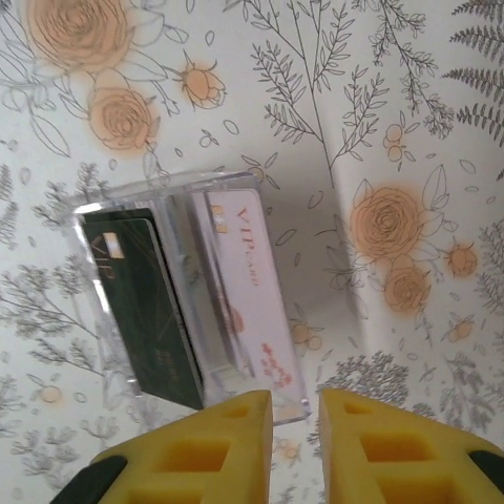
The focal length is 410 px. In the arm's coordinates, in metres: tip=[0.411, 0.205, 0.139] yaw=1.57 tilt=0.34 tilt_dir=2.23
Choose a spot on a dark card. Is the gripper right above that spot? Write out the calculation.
Dark card: at (124, 240)
Where the gripper would land: (243, 300)
Error right in the picture ≈ -0.043 m
Error up in the picture ≈ 0.025 m
Picture right, in the arm's axes = (cos(yaw), sin(yaw)) = (cos(1.57), sin(1.57)) = (0.001, 1.000)
Picture up, in the arm's axes = (-sin(yaw), cos(yaw)) = (-1.000, 0.001)
Move = error right × picture right + error up × picture up = -0.043 × (0.001, 1.000) + 0.025 × (-1.000, 0.001) = (-0.025, -0.043) m
New position = tip + move = (0.411, 0.205) + (-0.025, -0.043) = (0.386, 0.162) m
Length of the move = √((-0.025)² + (-0.043)²) = 0.050 m
Lined up (within 0.02 m)? 0.050 ≥ 0.02, so no
